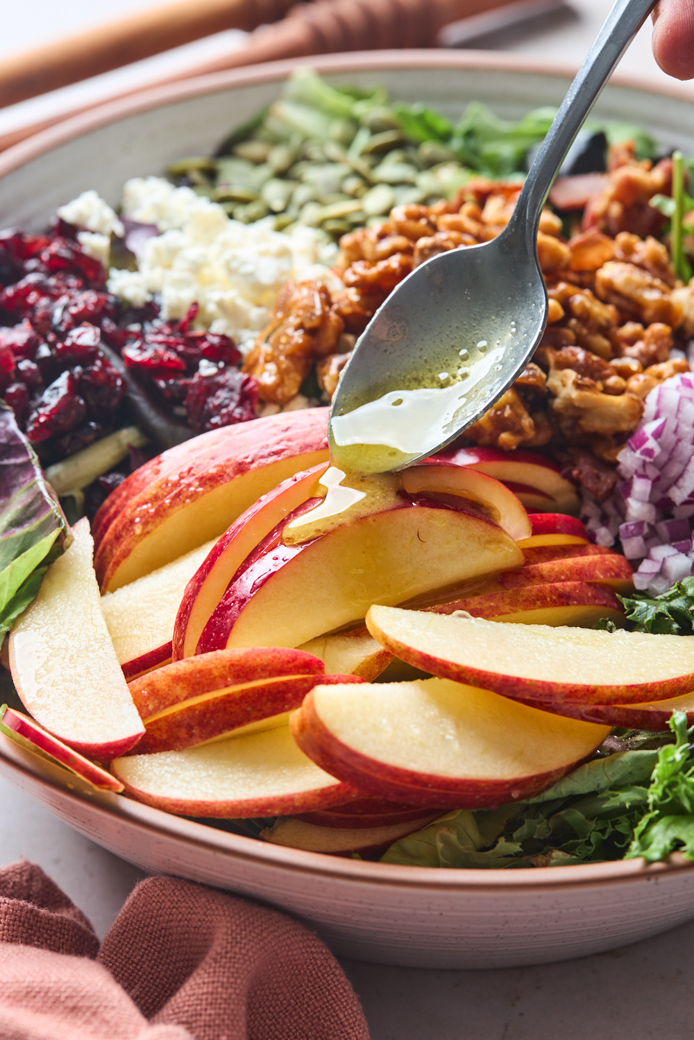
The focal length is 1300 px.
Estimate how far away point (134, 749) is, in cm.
24.1
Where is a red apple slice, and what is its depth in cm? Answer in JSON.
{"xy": [354, 572], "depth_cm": 25.0}
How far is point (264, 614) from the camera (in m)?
0.245
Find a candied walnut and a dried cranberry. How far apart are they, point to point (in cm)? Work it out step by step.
Candied walnut: at (293, 341), depth ≈ 30.2 cm
Dried cranberry: at (221, 399), depth ≈ 30.0 cm
Offset across the image ≈ 2.1 cm
Depth offset = 30.2 - 30.0 = 0.2 cm
Total distance = sqrt(offset across the image^2 + depth offset^2) = sqrt(2.1^2 + 0.2^2) = 2.1 cm
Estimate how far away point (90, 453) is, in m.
0.303
